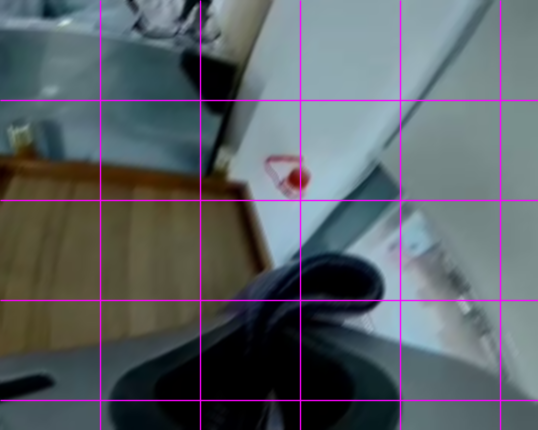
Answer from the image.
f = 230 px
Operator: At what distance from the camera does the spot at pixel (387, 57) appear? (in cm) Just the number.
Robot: 25.2
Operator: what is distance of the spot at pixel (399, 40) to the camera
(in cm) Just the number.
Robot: 23.5
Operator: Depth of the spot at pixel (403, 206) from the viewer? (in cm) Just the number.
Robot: 51.2
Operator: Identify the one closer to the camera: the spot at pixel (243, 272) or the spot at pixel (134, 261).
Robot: spot at pixel (134, 261)
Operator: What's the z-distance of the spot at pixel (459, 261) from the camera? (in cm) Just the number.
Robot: 23.7
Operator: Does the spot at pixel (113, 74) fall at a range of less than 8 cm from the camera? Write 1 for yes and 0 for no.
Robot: 0
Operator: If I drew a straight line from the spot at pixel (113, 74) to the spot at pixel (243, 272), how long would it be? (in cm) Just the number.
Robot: 25.4
